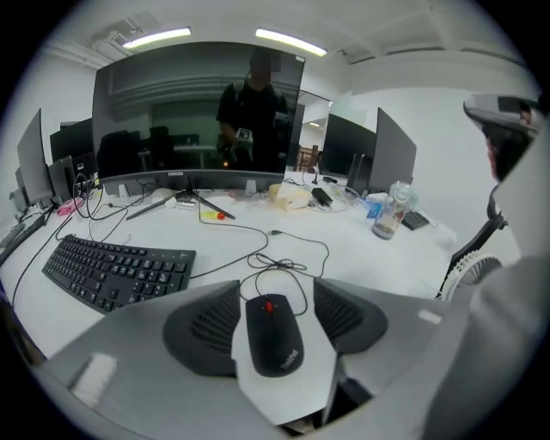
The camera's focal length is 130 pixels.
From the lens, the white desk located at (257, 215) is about 369 mm away.
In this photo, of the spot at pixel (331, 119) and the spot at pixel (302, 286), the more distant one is the spot at pixel (331, 119).
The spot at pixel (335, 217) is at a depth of 427 mm.
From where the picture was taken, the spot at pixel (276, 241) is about 280 mm away.
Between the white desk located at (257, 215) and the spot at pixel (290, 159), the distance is 484 mm.
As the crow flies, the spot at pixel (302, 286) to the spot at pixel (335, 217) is 309 mm.
